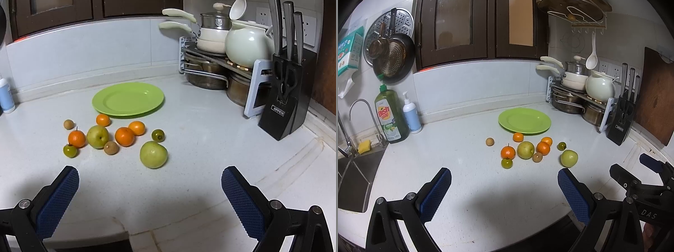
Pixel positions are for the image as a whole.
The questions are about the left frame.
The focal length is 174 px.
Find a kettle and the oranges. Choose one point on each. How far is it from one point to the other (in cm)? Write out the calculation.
Kettle: pixel (248, 41), depth ≈ 36.6 cm
Oranges: pixel (125, 136), depth ≈ 34.5 cm
Difference in the image plane ≈ 38.1 cm
Depth difference = 36.6 − 34.5 = 2.1 cm
Straight-line distance = √(difference in the image plane² + depth difference²) = √(38.1² + 2.1²) = 38.2 cm
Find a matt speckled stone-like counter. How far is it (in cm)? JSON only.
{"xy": [204, 161], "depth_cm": 31.8}
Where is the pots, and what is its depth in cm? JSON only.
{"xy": [207, 75], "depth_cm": 54.0}
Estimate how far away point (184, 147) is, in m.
0.354
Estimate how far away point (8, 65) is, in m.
0.494
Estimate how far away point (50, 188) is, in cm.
7.7
